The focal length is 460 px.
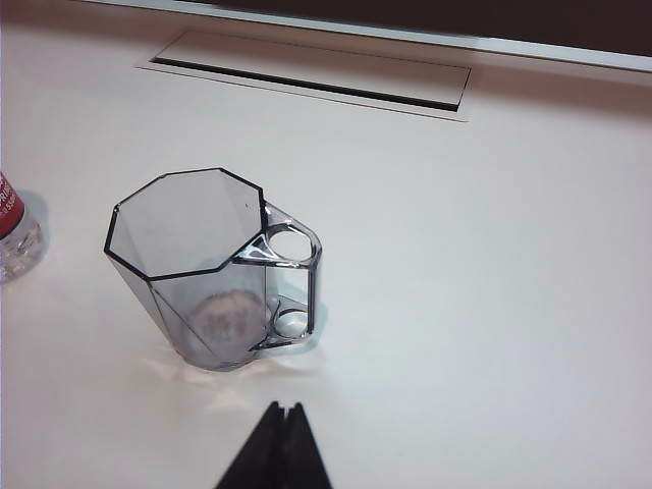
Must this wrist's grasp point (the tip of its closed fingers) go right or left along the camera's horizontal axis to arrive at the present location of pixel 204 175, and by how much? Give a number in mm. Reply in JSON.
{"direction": "left", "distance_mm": 62}

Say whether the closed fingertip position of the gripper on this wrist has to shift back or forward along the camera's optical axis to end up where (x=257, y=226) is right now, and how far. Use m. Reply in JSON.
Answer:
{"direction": "forward", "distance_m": 0.144}

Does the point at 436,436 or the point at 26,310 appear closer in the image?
the point at 436,436

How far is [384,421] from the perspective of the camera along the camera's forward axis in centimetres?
26.3

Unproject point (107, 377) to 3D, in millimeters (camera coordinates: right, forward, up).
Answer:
(-138, 287, -83)

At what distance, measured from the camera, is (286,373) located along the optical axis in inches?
11.21

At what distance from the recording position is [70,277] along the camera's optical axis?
34.1cm

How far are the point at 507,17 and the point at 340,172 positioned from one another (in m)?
0.280

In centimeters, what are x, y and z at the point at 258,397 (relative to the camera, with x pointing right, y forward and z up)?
(-4.4, 27.5, -9.2)

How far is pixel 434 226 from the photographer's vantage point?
365mm

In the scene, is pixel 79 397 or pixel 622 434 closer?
pixel 622 434

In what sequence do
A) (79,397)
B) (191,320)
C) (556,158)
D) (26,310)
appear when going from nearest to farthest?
(191,320), (79,397), (26,310), (556,158)

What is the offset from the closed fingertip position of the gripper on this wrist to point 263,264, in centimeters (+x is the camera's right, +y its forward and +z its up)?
(-2.4, 12.7, 2.7)

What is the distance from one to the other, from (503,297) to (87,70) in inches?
20.91

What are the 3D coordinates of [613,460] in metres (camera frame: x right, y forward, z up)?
(0.149, 0.246, -0.116)

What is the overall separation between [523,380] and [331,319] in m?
0.123

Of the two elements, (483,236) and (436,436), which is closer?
(436,436)

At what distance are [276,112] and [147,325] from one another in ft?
0.868

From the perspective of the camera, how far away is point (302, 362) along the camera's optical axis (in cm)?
29.0

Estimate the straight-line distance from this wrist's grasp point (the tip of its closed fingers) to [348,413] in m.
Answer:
0.183

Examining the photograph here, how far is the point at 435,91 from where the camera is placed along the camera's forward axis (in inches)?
19.69

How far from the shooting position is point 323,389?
0.908 feet

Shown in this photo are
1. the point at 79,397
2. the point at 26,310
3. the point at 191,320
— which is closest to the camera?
the point at 191,320

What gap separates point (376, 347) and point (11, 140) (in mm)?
422

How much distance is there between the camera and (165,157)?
0.436 metres

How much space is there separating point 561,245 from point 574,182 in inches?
3.04

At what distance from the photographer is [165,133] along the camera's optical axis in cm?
46.2
